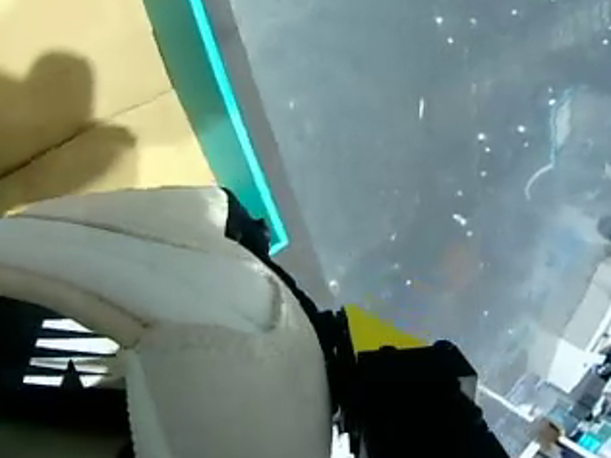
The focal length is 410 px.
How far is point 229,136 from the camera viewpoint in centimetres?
33.9

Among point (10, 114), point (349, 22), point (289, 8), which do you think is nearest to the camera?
point (10, 114)

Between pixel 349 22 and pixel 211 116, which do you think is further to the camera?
pixel 349 22

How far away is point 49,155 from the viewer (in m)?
0.36

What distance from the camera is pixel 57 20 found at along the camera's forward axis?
1.006 ft

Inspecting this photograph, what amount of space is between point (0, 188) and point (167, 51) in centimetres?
22.7

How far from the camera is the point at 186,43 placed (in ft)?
1.00

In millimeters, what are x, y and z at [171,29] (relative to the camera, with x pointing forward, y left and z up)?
(318, 121, 172)

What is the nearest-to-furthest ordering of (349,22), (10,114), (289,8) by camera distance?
(10,114), (289,8), (349,22)

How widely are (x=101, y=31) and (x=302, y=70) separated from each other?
252 mm

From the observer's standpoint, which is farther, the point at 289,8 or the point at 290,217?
the point at 290,217

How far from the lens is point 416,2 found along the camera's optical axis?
0.54 metres

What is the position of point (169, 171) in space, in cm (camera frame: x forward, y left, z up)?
(43.5, 15.1, 6.1)

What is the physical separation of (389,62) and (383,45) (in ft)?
0.10

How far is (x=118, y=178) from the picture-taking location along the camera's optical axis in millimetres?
409

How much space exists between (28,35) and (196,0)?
19.5 cm

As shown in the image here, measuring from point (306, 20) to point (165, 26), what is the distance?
19.8cm

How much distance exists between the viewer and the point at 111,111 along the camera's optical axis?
14.80 inches

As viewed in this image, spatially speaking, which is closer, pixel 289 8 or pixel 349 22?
pixel 289 8

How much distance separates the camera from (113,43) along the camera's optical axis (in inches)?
13.67

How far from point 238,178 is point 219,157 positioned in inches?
1.45

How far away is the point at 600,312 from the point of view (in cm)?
380.7

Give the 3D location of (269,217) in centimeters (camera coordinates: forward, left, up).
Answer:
(36.7, 3.2, 1.0)
